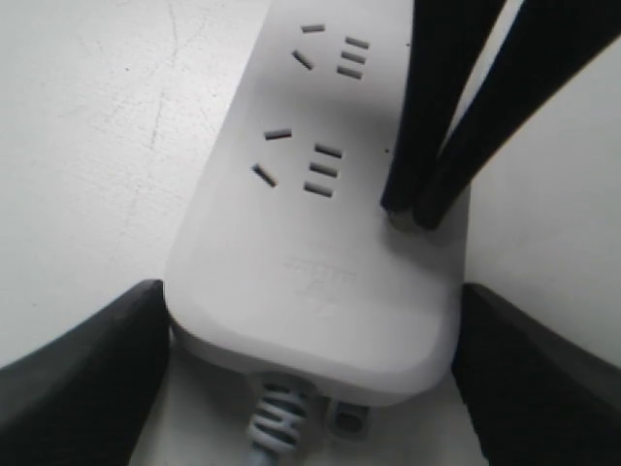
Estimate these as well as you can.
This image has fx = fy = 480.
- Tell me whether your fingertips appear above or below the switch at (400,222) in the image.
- Below
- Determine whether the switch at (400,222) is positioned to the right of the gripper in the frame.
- Yes
